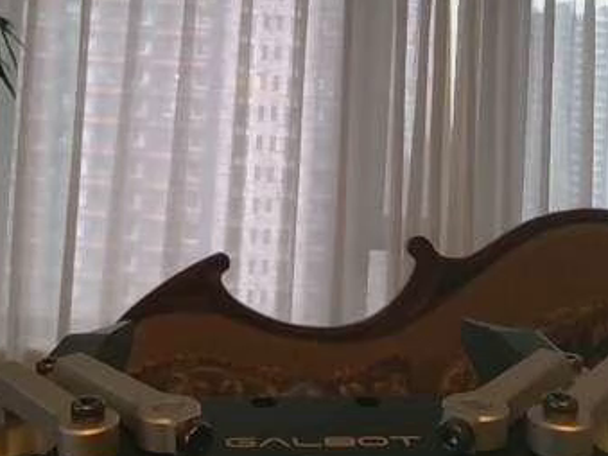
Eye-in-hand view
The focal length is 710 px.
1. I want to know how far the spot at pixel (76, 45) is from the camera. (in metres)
2.46
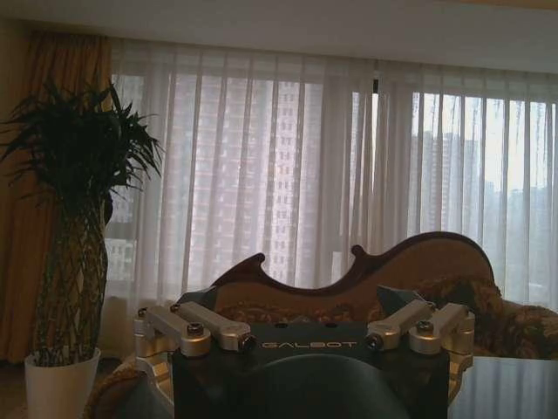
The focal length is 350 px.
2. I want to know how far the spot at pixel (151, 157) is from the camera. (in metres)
2.06
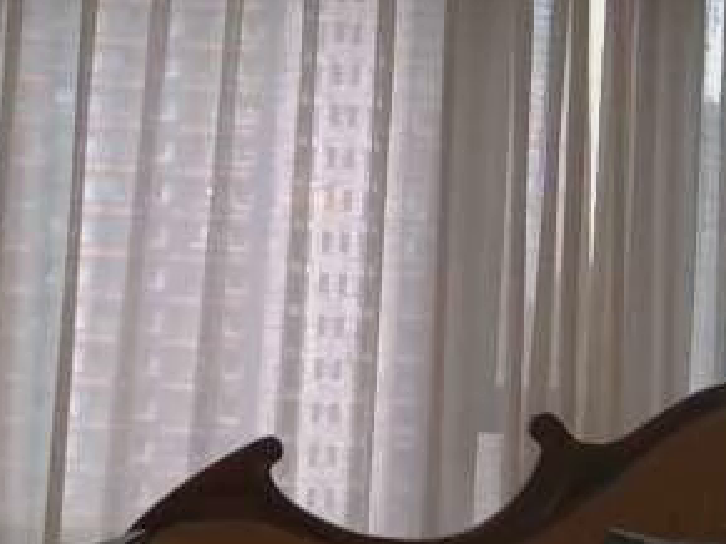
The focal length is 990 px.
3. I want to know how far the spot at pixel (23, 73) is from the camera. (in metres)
2.55
